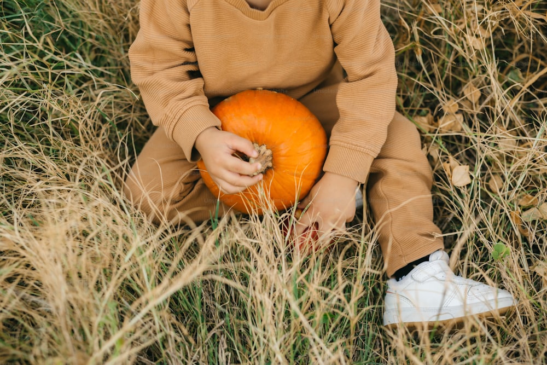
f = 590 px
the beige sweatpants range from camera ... 843 mm
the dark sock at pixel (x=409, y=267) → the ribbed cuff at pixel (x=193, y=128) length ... 344 mm
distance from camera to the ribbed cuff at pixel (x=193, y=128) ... 784 mm
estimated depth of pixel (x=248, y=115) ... 796 mm
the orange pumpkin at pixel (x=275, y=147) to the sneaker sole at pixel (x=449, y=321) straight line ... 316 mm
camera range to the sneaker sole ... 738 mm
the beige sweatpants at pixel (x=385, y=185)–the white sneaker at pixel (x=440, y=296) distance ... 174 mm
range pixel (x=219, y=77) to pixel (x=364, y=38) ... 204 mm
